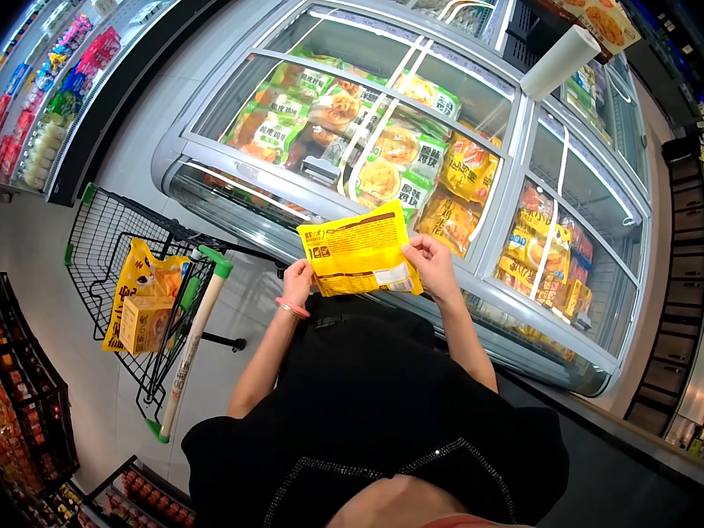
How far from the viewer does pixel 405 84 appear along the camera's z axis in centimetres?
68.0

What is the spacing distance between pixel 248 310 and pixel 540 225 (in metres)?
1.445

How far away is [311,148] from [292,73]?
306 mm

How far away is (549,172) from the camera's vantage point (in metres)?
0.845

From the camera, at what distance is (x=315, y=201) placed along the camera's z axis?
1.748 ft

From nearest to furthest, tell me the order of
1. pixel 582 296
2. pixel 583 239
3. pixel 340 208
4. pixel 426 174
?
pixel 340 208, pixel 426 174, pixel 582 296, pixel 583 239

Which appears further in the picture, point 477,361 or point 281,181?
point 281,181

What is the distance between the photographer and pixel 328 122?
0.776 metres

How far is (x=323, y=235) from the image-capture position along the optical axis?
0.475 m

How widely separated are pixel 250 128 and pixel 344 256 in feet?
2.009

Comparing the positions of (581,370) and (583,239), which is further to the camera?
(583,239)

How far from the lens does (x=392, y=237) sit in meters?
0.419

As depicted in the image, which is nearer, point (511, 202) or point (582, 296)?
point (511, 202)

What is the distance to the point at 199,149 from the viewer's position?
1.704 ft

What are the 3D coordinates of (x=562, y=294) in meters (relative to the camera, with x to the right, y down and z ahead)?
(0.916, 0.132, 0.914)

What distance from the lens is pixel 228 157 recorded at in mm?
524

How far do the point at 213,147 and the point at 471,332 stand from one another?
64.3 centimetres

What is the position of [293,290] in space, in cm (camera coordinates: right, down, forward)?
(-10.4, 4.8, 47.4)

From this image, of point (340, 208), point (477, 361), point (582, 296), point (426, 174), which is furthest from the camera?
point (582, 296)

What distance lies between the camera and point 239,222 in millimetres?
709

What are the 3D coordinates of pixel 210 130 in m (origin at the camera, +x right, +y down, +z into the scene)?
(-0.480, -0.453, 0.745)

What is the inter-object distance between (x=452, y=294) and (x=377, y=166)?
0.510 m

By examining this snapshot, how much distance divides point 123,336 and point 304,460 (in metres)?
0.641
